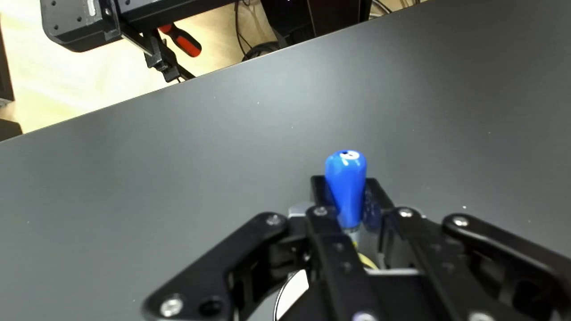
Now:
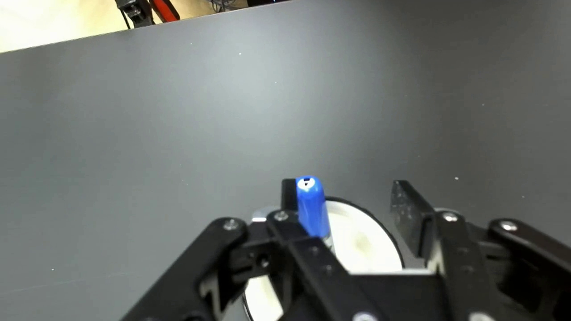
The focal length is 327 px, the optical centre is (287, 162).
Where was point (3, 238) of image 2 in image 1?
[95, 275]
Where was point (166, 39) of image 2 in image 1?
[195, 93]
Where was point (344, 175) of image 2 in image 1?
hidden
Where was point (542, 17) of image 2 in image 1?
[555, 29]
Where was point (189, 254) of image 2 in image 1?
on the gripper
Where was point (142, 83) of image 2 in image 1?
[180, 136]
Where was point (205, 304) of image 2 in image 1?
on the gripper
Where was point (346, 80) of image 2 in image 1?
[358, 116]
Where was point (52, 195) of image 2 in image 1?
[125, 239]
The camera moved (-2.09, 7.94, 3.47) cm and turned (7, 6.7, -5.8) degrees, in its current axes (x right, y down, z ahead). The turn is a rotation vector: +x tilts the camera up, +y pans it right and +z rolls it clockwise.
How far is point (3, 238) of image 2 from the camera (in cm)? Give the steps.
Same point in image 1: (95, 275)
Lens distortion: small
Without the rotation = (95, 275) rotated by (-7, -6.7, 5.8) degrees = (13, 309)
Shift in y = 309 − 238 = 71 px
Pixels from centre = 309 − 162 = 147 px
Depth = (focal length × move down − pixels from centre × move ahead) / shift = (327 × 7.94 − 147 × 3.47) / 71 = (2596.38 − 510.09) / 71 = 2086.29 / 71 = 29.4 cm
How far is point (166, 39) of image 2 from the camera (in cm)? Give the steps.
Same point in image 1: (195, 93)
Lens distortion: small
Without the rotation = (195, 93) rotated by (-7, -6.7, 5.8) degrees = (160, 121)
Shift in y = 121 − 39 = 82 px
Pixels from centre = 121 − 162 = -41 px
Depth = (focal length × move down − pixels from centre × move ahead) / shift = (327 × 7.94 − (-41) × 3.47) / 82 = (2596.38 − (-142.27)) / 82 = 2738.65 / 82 = 33.4 cm
